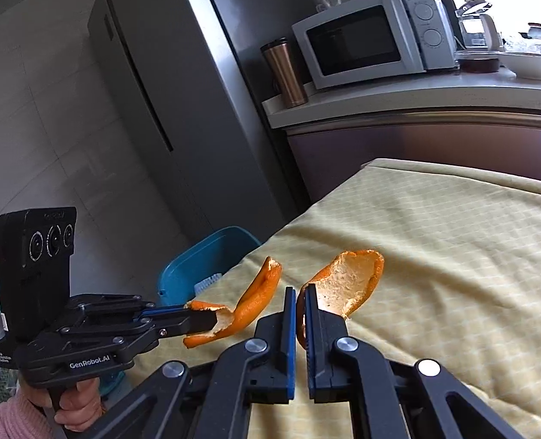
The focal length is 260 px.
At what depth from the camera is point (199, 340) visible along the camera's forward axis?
0.168 meters

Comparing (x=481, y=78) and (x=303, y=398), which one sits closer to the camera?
(x=303, y=398)

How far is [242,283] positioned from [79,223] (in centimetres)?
131.0

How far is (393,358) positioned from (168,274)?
0.444 metres

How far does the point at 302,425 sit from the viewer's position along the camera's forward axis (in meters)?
0.130

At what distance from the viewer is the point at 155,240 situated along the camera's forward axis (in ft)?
4.748

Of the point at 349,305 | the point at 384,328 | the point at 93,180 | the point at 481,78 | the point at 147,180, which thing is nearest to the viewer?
the point at 349,305

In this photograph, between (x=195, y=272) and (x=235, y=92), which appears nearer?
(x=195, y=272)

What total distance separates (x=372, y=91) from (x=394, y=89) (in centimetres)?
5.9

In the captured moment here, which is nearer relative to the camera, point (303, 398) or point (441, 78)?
point (303, 398)

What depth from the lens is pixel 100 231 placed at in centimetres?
122.3

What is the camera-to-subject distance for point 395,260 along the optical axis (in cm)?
21.1

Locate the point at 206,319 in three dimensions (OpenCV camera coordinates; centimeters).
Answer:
(-4.6, 6.9, 17.0)

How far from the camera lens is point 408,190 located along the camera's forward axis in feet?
0.945

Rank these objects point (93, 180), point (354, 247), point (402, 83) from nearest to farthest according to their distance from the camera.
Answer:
point (354, 247) < point (402, 83) < point (93, 180)

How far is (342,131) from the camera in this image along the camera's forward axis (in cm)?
59.1

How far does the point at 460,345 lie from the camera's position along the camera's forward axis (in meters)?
0.125

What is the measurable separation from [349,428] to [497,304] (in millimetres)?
136

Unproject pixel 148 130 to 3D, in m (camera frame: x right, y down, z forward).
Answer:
(-0.553, -0.399, 1.051)

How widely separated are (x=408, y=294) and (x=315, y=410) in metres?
0.113

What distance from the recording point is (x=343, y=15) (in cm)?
54.1

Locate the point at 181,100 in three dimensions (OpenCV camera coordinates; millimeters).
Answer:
(-300, -391, 772)

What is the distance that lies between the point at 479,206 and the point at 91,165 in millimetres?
1529
